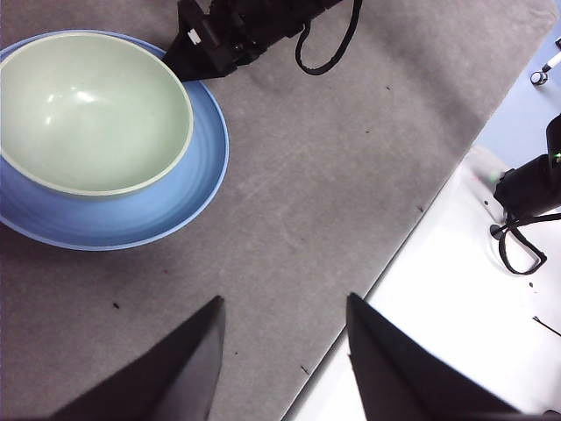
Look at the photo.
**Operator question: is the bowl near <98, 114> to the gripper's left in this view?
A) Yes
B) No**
A

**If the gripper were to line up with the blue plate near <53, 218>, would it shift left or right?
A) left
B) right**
A

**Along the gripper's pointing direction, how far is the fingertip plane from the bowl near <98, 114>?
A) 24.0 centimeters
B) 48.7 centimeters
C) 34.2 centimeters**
A

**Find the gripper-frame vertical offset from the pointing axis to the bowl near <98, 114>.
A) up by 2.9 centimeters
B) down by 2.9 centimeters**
A

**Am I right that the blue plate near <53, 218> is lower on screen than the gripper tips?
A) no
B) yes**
A

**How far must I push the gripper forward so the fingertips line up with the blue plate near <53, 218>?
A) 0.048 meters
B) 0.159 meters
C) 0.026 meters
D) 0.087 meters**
B

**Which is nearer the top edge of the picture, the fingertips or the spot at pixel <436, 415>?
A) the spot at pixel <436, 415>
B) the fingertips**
B

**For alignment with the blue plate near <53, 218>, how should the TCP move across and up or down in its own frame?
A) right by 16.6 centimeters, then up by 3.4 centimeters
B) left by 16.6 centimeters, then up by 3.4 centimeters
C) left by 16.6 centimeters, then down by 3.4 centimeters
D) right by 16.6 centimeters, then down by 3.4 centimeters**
C

